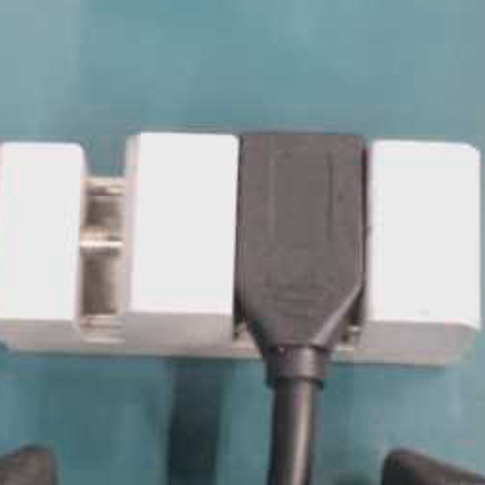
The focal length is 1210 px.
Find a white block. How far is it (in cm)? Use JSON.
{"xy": [423, 185], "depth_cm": 14.9}
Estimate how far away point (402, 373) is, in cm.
16.7
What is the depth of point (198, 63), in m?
0.179
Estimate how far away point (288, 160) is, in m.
0.152
